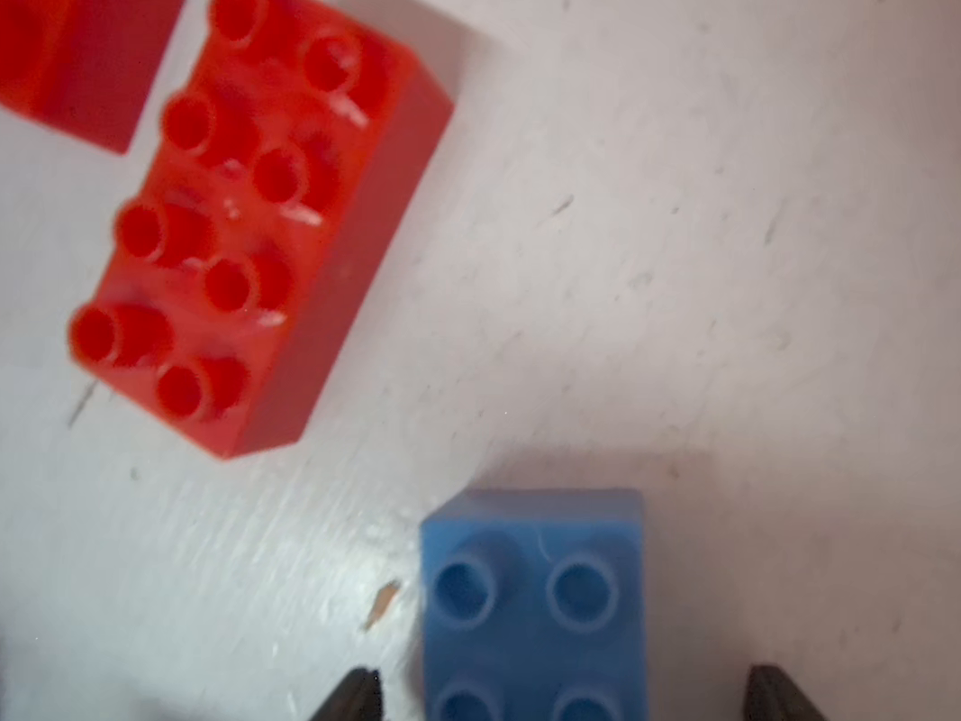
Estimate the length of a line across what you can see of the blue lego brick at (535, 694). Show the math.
Physical size ≈ 3.0 cm
Endpoints: (426, 697), (646, 692)
Apparent size = √((646 - 426)² + (697 - 692)²) = 220 px
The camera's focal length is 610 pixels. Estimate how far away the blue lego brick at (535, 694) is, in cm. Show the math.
Distance = focal length × physical size / apparent size = 610 × 3.0 / 220 = 8.3 cm
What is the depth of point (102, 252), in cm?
11.6
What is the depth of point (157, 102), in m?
0.114
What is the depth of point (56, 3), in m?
0.096
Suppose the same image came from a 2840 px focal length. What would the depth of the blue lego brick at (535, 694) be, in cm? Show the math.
Distance = focal length × physical size / apparent size = 2840 × 3.0 / 220 = 38.7 cm
